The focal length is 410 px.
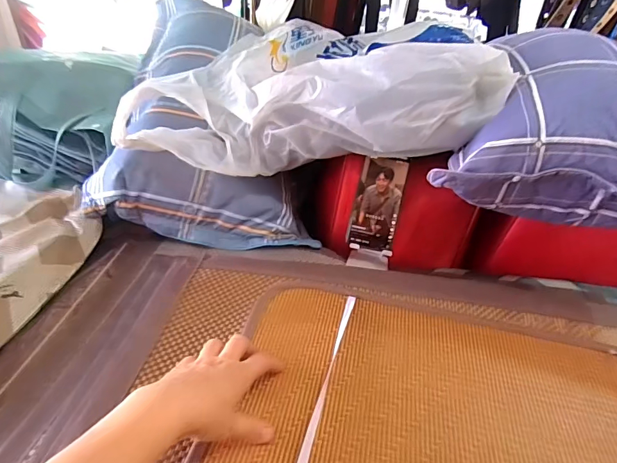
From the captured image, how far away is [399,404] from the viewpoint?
427 millimetres

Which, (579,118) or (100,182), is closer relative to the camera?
(579,118)

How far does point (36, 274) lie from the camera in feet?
1.814

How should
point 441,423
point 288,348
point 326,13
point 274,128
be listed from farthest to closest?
point 326,13, point 274,128, point 288,348, point 441,423

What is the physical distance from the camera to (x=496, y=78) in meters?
0.558

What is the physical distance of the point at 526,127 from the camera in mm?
513

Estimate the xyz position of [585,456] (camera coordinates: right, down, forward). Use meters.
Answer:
(0.273, 0.222, 0.403)

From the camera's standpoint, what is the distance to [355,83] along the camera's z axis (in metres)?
0.534

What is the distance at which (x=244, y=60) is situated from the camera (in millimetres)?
668

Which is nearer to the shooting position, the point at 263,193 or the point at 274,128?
the point at 274,128

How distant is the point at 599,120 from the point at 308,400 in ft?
1.597

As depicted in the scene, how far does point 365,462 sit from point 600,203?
0.444 meters

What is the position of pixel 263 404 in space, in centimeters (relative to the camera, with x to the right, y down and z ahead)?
(-4.6, 17.5, 41.3)

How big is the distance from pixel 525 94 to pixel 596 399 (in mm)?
376

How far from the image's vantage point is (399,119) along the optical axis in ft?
1.750

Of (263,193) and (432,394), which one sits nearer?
(432,394)

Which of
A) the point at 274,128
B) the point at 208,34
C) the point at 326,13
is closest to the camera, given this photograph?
the point at 274,128

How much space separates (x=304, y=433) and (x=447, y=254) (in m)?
0.447

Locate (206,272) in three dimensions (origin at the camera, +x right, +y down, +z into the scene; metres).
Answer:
(-0.143, 0.057, 0.576)

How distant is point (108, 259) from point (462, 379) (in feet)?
1.711

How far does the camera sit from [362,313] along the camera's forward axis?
525 mm

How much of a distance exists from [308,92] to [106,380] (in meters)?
0.430

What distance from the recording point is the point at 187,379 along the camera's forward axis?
1.091 ft
